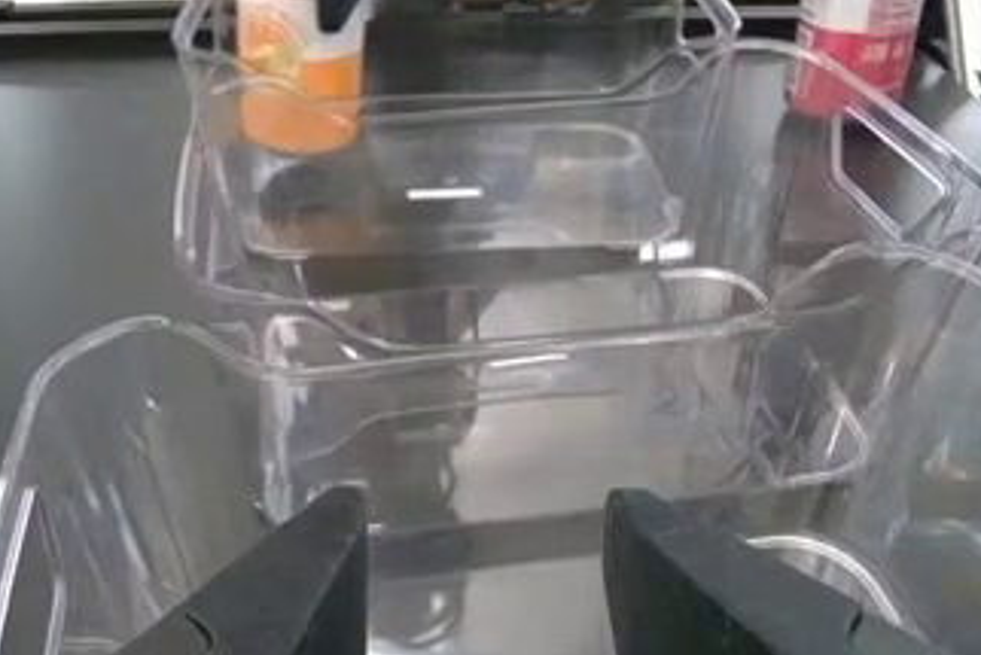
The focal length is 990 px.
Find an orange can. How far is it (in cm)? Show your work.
Location: (300, 105)
Edge pixels: (239, 25), (364, 25)
Size in pixels = 364 - 239 = 125 px
Actual size: about 6.2 cm
Depth = focal length * actual size / size in pixels = 990 * 6.2 / 125 = 49.1 cm
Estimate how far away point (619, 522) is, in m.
0.10
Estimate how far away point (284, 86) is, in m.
0.51
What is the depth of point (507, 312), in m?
0.45
